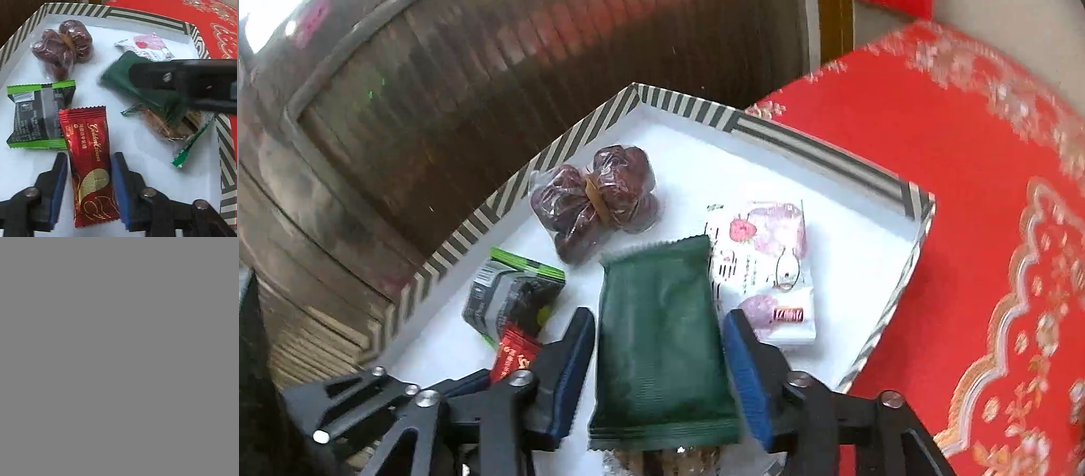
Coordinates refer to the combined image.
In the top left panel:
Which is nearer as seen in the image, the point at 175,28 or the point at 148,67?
the point at 148,67

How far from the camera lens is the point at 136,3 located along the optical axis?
316mm

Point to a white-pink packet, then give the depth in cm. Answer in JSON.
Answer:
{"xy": [146, 47], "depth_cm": 19.2}

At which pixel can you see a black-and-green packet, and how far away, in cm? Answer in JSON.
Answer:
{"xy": [36, 115], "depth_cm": 11.8}

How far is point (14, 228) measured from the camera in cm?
5.0

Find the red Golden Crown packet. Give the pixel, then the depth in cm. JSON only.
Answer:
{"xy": [90, 164], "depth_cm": 11.4}

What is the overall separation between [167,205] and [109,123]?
0.10m

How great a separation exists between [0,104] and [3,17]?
26.4 cm

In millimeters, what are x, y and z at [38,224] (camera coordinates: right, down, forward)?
(-32, 46, 61)

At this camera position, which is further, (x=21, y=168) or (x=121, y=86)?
(x=121, y=86)

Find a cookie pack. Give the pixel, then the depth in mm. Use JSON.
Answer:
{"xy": [179, 126], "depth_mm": 137}

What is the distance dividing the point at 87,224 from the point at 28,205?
2.22 inches

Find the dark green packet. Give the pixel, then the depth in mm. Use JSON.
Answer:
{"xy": [121, 80], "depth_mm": 155}

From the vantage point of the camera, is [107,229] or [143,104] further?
[143,104]

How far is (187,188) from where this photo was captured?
0.436 ft

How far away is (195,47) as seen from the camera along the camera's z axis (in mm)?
215

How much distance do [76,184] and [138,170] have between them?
0.05 metres

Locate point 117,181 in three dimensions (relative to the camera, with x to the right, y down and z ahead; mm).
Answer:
(0, 36, 98)

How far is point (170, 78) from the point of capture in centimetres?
10.3

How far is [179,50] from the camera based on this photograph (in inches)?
8.98

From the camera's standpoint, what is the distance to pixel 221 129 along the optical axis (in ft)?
0.46

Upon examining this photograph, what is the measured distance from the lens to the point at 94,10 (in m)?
0.22
